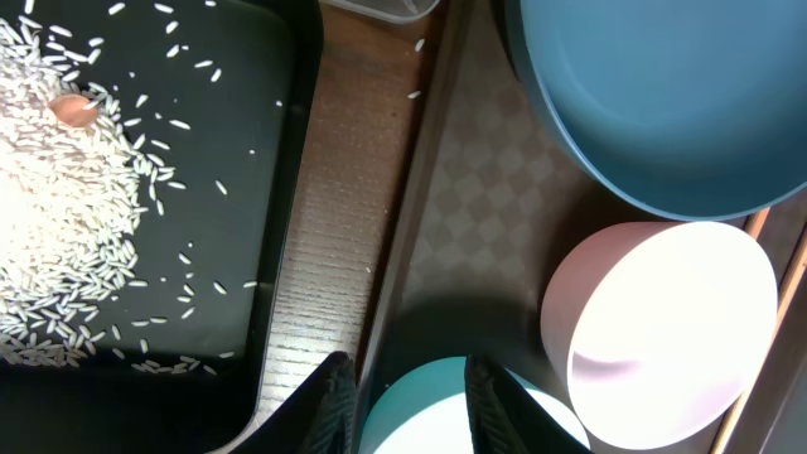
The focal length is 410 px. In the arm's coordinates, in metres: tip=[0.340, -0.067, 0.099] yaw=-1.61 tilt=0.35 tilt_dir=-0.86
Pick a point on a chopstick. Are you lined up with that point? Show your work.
Chopstick: pixel (786, 289)
Where the gripper would land: (347, 249)
Gap right in the image ≈ 0.284 m
Gap up in the image ≈ -0.042 m
Image right, in the arm's axes = (cos(yaw), sin(yaw)) = (cos(-1.61), sin(-1.61)) = (-0.039, -0.999)
Image up, in the arm's axes = (-sin(yaw), cos(yaw)) = (0.999, -0.039)
Move = gap right × image right + gap up × image up = 0.284 × (-0.039, -0.999) + (-0.042) × (0.999, -0.039) = (-0.053, -0.282) m
New position = tip + move = (0.340, -0.067) + (-0.053, -0.282) = (0.287, -0.349) m
Distance to move = √((-0.053)² + (-0.282)²) = 0.287 m
Lined up (within 0.02 m)? 0.287 ≥ 0.02, so no
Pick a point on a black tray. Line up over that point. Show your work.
Black tray: pixel (102, 407)
Where the gripper would land: (347, 249)
Gap right in the image ≈ -0.108 m
Gap up in the image ≈ -0.060 m
Image right, in the arm's axes = (cos(yaw), sin(yaw)) = (cos(-1.61), sin(-1.61)) = (-0.039, -0.999)
Image up, in the arm's axes = (-sin(yaw), cos(yaw)) = (0.999, -0.039)
Move = gap right × image right + gap up × image up = -0.108 × (-0.039, -0.999) + (-0.060) × (0.999, -0.039) = (-0.056, 0.110) m
New position = tip + move = (0.340, -0.067) + (-0.056, 0.110) = (0.284, 0.043) m
Distance to move = √((-0.056)² + 0.110²) = 0.123 m
Lined up already (within 0.02 m)? 0.123 ≥ 0.02, so no
